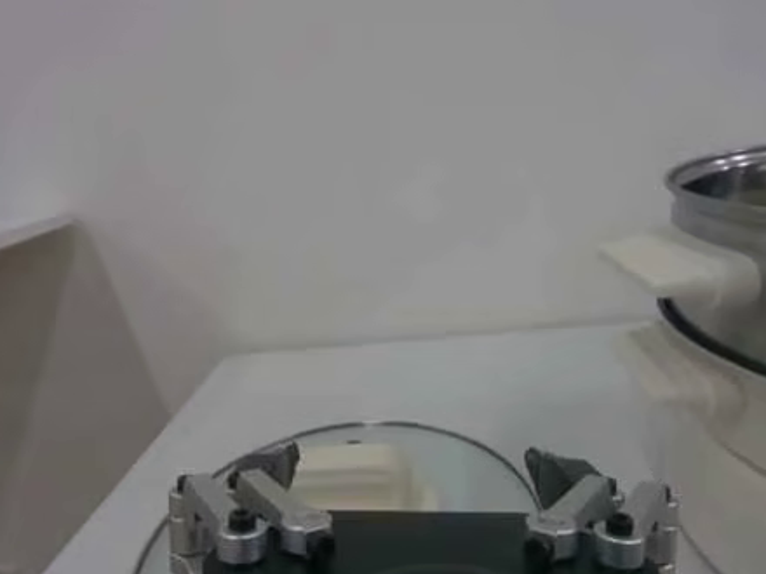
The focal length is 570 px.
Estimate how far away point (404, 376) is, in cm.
60.8
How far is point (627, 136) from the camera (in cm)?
59.2
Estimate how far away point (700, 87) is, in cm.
56.9
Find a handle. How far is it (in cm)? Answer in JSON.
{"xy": [686, 268], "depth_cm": 25.9}
